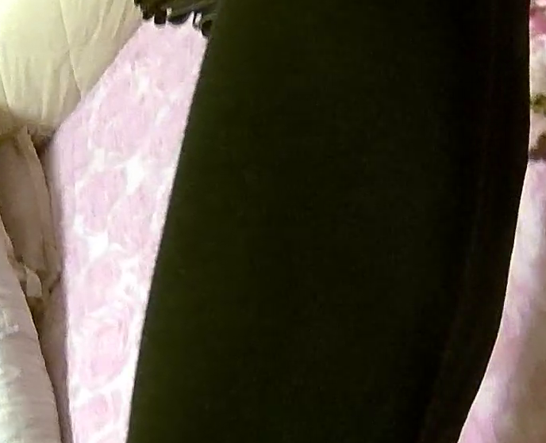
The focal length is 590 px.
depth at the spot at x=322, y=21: 95 millimeters
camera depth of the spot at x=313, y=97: 92 millimeters
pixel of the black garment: x=328, y=218
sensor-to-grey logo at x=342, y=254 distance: not in frame
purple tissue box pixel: not found
